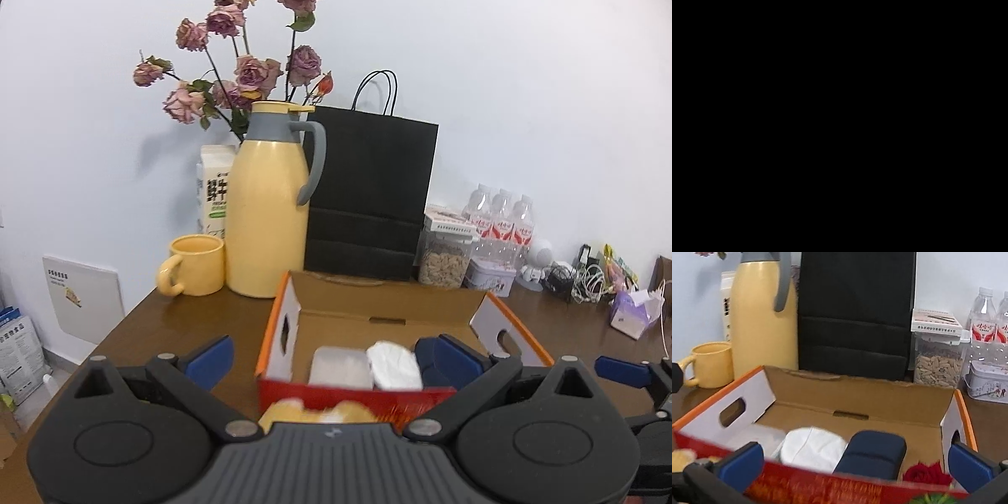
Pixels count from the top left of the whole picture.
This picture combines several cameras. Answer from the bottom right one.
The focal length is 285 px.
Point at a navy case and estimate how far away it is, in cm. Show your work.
Position in the image: (875, 451)
Endpoints: (845, 450), (903, 458)
Size in the image = √((903 - 845)² + (458 - 450)²) = 59 px
Physical size ≈ 7.1 cm
Distance from the camera = focal length × physical size / size in the image = 285 × 7.1 / 59 = 34.3 cm
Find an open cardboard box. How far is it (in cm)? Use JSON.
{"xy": [958, 419], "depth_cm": 35.8}
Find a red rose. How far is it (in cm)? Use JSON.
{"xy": [927, 474], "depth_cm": 27.6}
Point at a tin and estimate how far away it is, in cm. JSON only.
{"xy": [992, 387], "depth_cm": 53.5}
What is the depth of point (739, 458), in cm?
10.8
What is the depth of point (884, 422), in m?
0.452
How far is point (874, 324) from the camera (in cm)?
58.4
